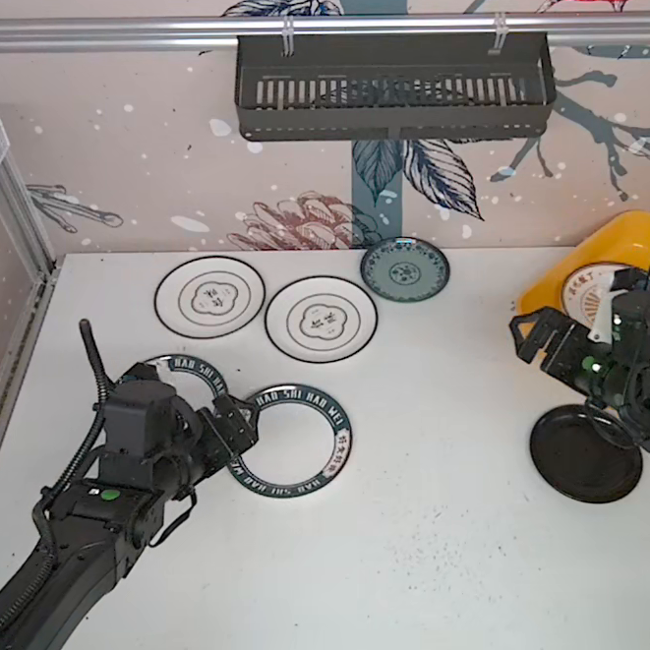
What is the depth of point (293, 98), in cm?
94.6
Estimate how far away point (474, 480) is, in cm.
95.7
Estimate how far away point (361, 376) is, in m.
1.08
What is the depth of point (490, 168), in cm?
114.8
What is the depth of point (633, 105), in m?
1.06
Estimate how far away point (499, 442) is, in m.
0.99
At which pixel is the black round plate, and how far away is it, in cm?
(580, 449), 96.8 cm
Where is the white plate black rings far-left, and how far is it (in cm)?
(197, 297), 117.1 cm
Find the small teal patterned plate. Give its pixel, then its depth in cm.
(398, 268), 121.2 cm
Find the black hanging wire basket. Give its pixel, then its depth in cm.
(289, 88), 95.2 cm
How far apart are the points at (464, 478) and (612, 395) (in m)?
0.30
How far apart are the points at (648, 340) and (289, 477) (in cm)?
50.2
